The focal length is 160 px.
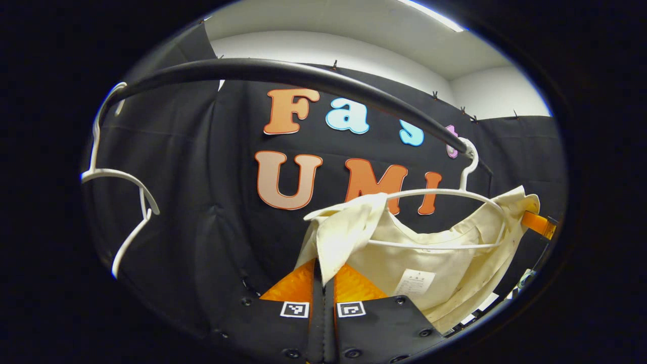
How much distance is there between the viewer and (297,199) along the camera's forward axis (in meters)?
0.843

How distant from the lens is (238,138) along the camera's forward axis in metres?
0.809

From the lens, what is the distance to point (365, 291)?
88mm

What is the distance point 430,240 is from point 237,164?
95.0 centimetres

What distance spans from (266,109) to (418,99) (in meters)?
1.055

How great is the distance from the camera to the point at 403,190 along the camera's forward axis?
34.73 inches

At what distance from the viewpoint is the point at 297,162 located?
809mm

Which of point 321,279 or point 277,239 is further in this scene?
point 277,239

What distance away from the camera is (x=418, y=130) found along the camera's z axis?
0.869 meters

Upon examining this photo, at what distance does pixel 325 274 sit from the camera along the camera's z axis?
108 mm

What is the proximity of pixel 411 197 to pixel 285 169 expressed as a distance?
0.772 m

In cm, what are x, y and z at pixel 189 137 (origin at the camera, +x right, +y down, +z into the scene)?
(-65.9, -26.1, 55.8)

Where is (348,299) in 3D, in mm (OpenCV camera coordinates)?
(16, 86, 80)

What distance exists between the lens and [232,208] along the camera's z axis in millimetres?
834

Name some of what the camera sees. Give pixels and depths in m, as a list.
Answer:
- cream garment (445, 253): 0.200 m

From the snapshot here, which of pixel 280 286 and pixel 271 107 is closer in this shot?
pixel 280 286

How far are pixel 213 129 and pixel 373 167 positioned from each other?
953 millimetres
